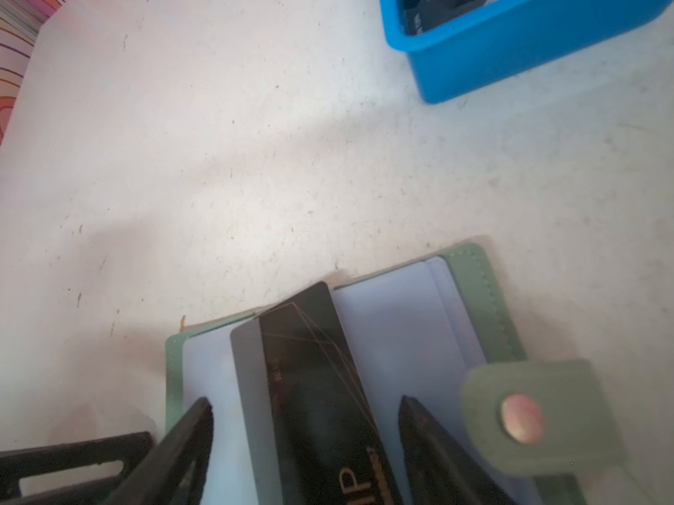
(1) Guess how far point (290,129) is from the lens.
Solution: 0.160 m
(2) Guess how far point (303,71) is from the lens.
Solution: 0.167 m
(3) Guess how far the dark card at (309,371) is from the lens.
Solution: 0.110 m
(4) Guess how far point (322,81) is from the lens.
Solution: 0.159 m
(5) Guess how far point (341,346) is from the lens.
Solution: 0.108 m
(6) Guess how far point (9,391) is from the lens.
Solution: 0.208 m
